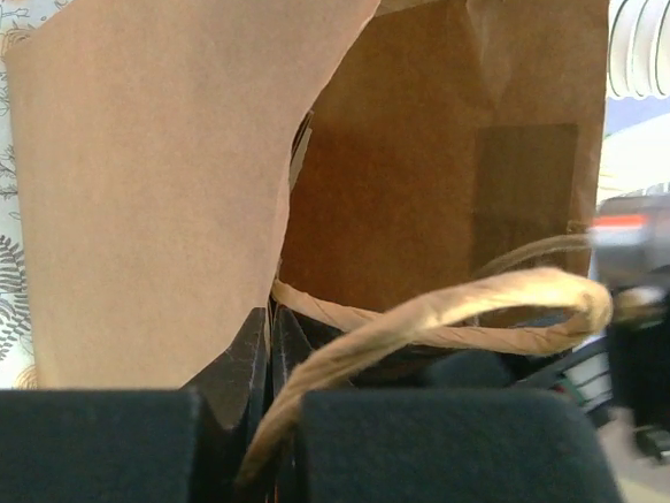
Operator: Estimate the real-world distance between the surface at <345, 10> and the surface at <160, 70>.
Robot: roughly 0.080 meters
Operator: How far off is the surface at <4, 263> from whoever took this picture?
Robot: roughly 0.313 meters
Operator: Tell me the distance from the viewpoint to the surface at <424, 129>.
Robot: roughly 0.243 meters
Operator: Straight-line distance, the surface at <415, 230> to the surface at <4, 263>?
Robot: roughly 0.272 meters
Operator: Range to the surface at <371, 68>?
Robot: roughly 0.249 meters
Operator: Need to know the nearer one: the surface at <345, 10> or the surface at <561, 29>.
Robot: the surface at <345, 10>
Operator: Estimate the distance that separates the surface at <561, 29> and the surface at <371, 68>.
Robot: roughly 0.087 meters
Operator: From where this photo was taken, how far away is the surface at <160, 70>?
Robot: roughly 0.170 meters
